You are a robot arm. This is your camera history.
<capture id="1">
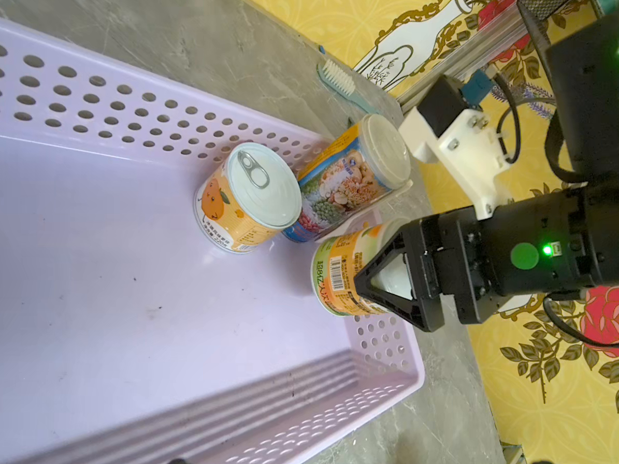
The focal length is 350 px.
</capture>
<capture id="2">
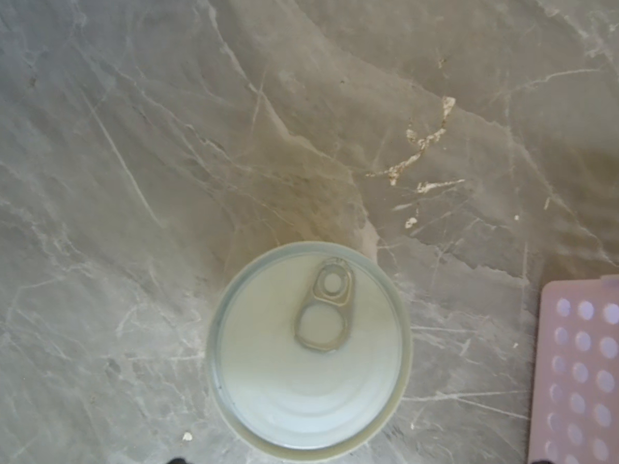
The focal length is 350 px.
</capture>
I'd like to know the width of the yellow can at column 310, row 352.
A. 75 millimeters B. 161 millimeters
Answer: A.
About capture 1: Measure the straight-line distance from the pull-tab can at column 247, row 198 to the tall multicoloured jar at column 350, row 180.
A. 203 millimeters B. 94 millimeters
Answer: B.
